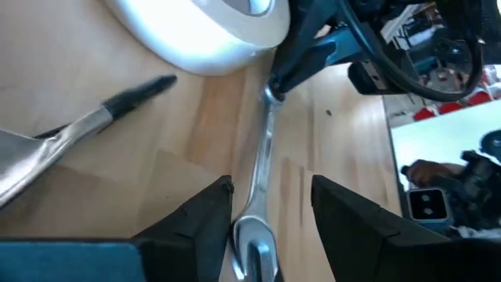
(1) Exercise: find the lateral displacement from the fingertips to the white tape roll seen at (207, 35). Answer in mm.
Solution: 30 millimetres left
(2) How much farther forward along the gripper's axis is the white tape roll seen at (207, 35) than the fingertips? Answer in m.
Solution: around 0.02 metres
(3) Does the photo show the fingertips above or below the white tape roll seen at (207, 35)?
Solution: below
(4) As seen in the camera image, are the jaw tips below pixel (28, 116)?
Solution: yes
